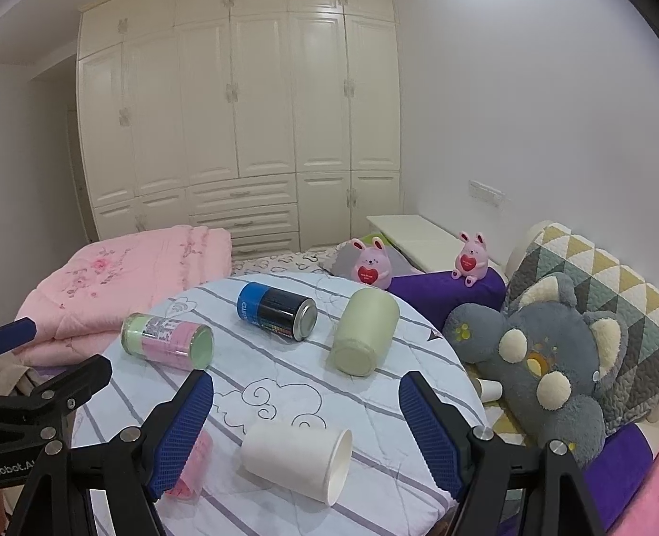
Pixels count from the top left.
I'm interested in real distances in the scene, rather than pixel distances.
Judging from the image, how far is the spot at pixel 293,265 from the spot at pixel 107,276? Answer: roughly 38.5 inches
I want to know how far the spot at pixel 293,265 is from the camera. Answer: roughly 64.3 inches
Which sits in front relative to the camera, the spot at pixel 169,478 or the spot at pixel 520,152? Answer: the spot at pixel 169,478
